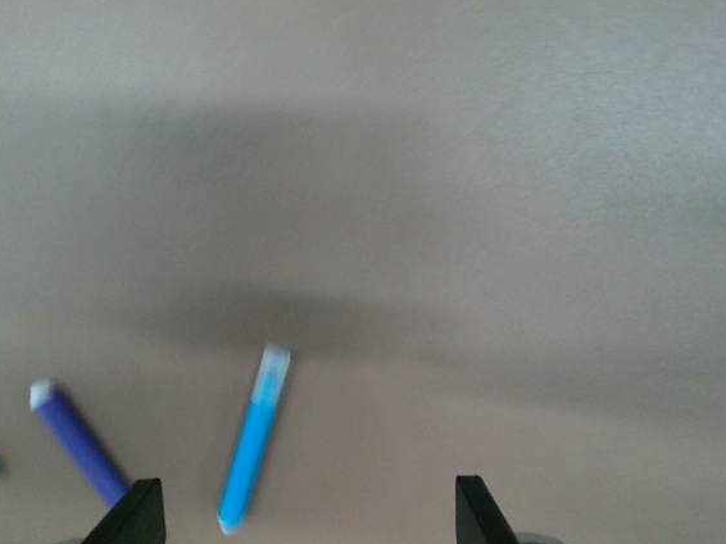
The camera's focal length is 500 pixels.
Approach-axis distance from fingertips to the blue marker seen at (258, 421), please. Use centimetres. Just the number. 11.9
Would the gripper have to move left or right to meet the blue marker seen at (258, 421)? left
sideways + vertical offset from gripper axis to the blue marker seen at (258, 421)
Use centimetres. 3.6 to the left, 2.1 down
